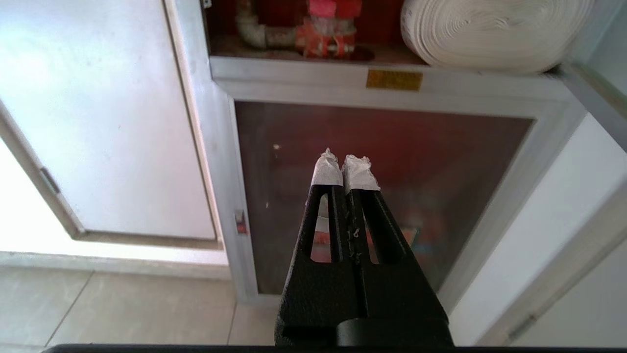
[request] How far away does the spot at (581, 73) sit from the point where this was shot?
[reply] 19.4 in
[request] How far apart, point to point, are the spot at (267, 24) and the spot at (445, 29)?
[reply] 12.8 in
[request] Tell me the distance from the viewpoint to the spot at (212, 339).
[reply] 44.5 in
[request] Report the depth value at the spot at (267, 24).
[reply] 24.2 in
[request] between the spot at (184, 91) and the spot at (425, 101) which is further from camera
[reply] the spot at (184, 91)
